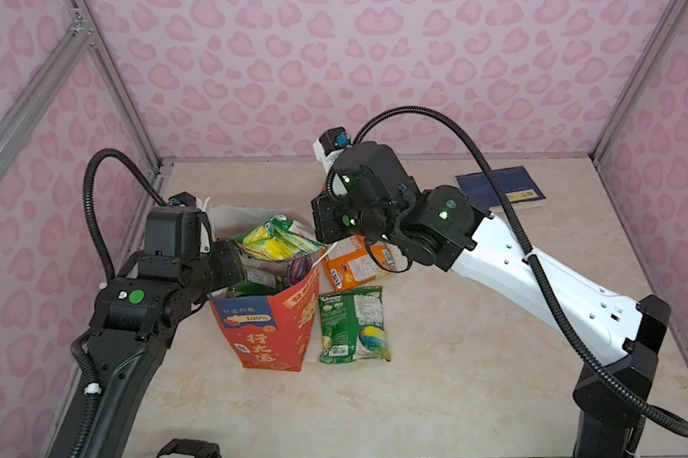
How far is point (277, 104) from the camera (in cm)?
113.1
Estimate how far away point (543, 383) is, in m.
0.865
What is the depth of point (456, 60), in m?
1.054
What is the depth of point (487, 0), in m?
0.952
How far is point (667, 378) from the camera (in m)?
0.867
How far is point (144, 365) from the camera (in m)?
0.459
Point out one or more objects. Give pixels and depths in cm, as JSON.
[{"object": "large green snack packet", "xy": [352, 321], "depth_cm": 90.0}]
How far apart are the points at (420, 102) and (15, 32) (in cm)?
81.3
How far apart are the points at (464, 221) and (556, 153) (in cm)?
89.7
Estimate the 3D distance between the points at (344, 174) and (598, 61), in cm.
83.3
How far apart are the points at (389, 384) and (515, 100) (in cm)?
72.6
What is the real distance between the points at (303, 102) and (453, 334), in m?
0.631
